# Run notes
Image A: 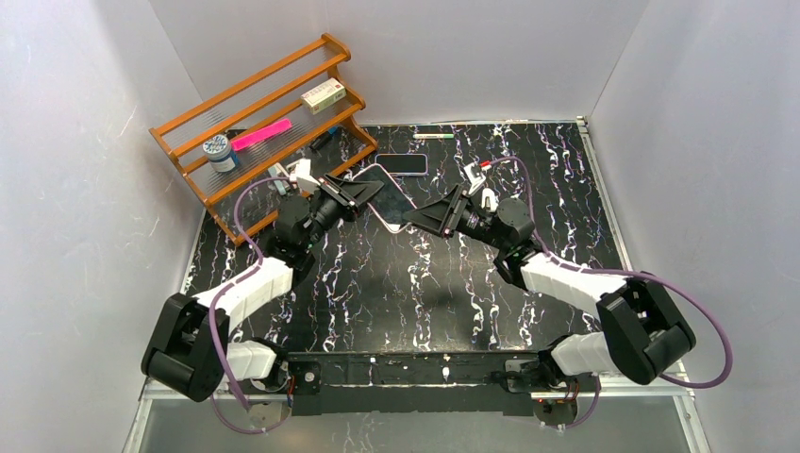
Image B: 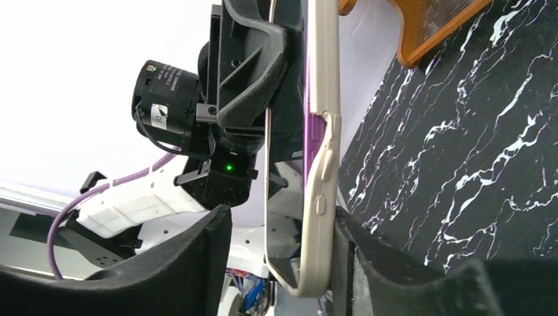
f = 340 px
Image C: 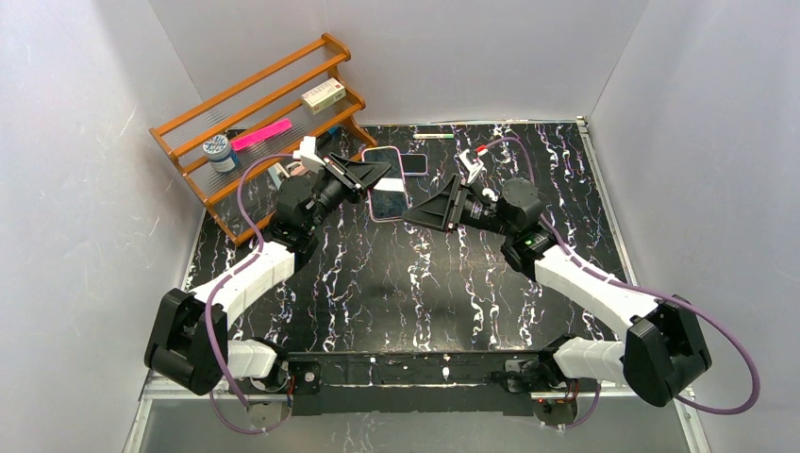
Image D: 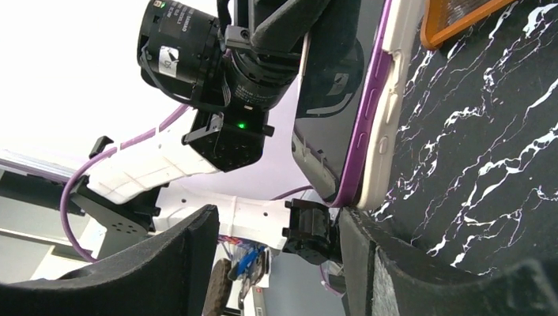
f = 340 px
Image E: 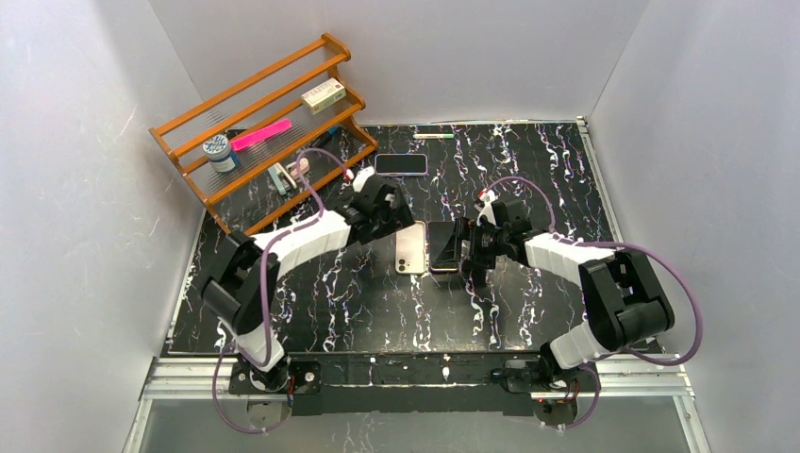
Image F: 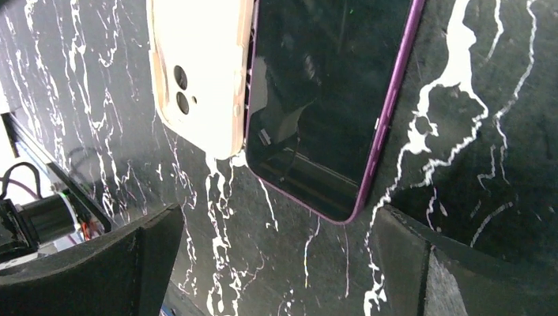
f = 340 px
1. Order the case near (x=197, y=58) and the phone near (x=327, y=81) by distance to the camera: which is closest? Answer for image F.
phone
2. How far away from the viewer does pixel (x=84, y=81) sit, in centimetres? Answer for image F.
35
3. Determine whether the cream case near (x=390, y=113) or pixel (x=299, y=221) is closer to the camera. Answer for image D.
cream case near (x=390, y=113)
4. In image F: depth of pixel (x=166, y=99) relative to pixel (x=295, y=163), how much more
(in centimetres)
7
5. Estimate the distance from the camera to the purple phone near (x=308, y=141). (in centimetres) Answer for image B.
12
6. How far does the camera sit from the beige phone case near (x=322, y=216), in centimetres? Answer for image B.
12
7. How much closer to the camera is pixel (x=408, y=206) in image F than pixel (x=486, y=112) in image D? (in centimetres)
28
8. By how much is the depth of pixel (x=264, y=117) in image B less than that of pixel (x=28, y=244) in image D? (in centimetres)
254
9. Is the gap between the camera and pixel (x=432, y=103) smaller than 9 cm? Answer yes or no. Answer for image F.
No
